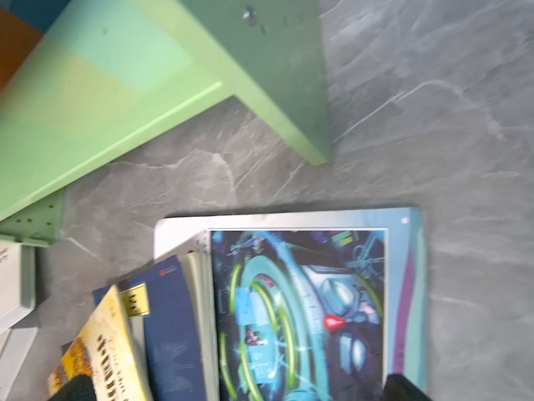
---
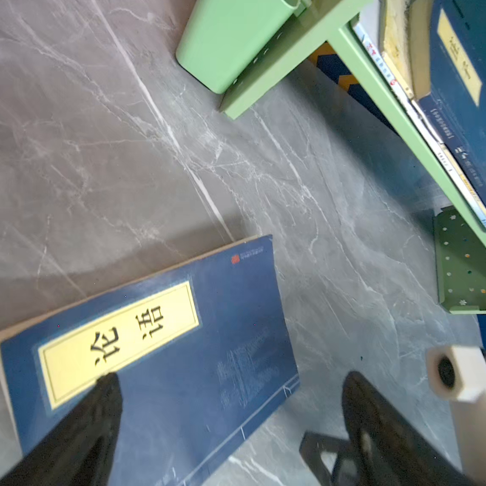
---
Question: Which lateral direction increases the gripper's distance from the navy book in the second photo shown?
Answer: left

